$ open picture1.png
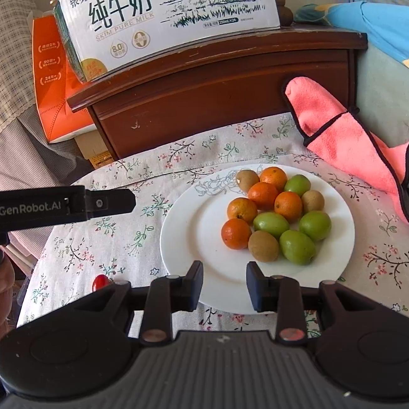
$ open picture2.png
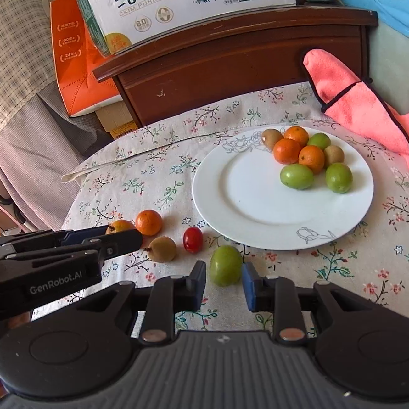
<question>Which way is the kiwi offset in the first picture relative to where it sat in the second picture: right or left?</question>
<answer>right</answer>
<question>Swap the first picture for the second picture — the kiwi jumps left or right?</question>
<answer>left</answer>
